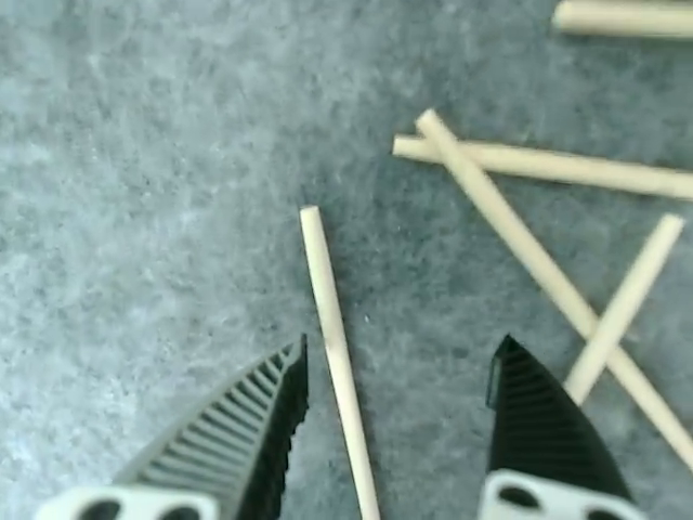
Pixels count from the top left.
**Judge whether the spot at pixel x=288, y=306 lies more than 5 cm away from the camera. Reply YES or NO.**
YES

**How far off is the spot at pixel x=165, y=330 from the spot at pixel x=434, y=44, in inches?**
Estimated: 4.0 in.

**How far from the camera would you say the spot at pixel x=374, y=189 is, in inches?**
Roughly 4.5 in.

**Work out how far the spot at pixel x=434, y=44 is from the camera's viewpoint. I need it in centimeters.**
10.1 cm, roughly.

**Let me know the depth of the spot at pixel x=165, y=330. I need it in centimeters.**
Around 13.8 cm.

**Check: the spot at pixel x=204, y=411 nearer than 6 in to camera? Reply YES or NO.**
YES

